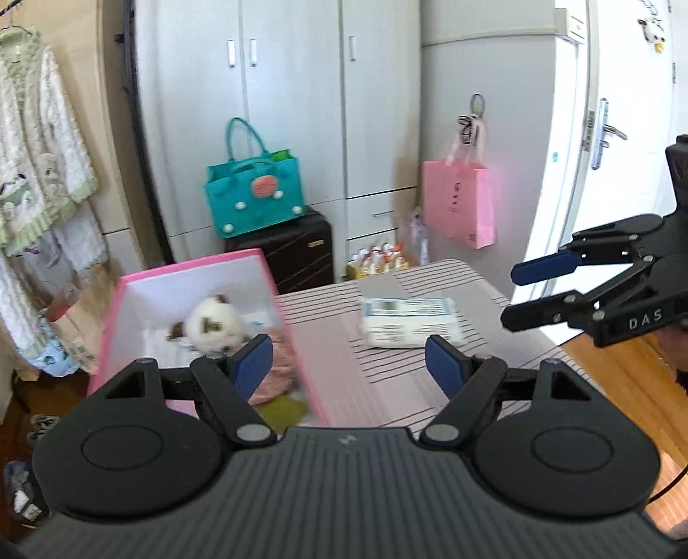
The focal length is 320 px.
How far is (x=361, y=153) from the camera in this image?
3.799 feet

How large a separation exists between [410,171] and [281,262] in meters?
0.682

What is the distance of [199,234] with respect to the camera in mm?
1046

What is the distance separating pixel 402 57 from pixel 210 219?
3.037 feet

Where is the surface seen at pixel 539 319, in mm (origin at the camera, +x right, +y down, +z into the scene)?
(109, 29, 155)

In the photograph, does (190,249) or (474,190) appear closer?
(474,190)

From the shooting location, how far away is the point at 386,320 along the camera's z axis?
0.419 metres

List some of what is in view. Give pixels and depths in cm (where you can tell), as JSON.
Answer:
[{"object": "pink fuzzy plush", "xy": [277, 379], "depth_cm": 29.6}, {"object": "striped table", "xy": [387, 370], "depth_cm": 37.2}, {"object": "pink box", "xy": [296, 357]}, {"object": "pink paper bag", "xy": [458, 202], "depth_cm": 99.6}]

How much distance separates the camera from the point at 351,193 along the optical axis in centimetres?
123.0

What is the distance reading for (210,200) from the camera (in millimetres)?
832

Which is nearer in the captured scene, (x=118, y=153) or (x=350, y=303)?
(x=350, y=303)

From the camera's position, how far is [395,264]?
1.332 m

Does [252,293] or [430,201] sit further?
[430,201]

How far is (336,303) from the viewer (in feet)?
1.581

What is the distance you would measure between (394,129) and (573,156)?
68.7 cm

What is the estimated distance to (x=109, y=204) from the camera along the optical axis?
924 mm

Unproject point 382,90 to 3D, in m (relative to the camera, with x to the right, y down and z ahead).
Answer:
(0.134, -0.654, 1.056)

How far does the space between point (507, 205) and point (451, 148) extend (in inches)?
13.23
